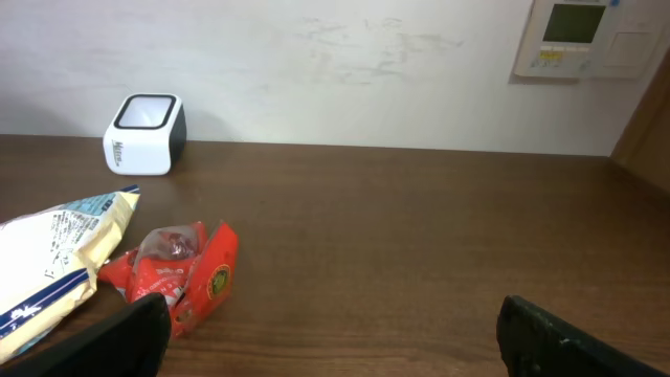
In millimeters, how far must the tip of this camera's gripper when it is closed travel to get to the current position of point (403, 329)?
219

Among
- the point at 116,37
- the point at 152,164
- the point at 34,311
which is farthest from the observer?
the point at 116,37

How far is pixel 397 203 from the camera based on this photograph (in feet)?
1.515

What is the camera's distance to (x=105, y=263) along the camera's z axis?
0.319 meters

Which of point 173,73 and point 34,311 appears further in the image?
point 173,73

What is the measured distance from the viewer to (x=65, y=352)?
0.201ft

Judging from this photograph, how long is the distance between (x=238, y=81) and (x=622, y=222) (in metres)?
0.601

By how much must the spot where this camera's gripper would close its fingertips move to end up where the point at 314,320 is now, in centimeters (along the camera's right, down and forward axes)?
(-1.5, 8.0, 19.5)

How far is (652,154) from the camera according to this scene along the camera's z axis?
1.899ft

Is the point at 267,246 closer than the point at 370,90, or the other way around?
the point at 267,246

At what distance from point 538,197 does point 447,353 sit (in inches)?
13.05

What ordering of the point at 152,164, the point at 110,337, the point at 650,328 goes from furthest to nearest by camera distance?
1. the point at 152,164
2. the point at 650,328
3. the point at 110,337

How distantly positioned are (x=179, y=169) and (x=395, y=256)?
35.2cm

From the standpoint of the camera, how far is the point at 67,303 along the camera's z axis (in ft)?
0.824

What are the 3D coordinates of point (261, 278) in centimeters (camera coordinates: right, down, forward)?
(-6.9, 8.9, 33.1)

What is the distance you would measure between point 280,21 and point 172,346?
462 mm

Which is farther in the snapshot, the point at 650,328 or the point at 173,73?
the point at 173,73

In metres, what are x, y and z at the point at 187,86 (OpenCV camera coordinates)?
(-0.243, -0.170, 0.570)

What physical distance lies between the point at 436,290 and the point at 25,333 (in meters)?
0.326

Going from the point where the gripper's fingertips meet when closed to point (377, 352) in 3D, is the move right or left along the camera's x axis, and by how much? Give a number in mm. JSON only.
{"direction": "right", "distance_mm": 36}

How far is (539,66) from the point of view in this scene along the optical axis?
0.560 meters

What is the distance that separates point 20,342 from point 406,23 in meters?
0.570

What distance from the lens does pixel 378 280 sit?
1.102 feet

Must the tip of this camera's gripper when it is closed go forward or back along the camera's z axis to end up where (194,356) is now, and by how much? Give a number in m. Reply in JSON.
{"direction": "forward", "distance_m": 0.162}

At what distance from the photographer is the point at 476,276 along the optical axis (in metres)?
0.346

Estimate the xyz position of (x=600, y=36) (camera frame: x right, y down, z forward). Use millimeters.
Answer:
(429, -242, 538)

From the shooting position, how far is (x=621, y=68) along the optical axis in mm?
564
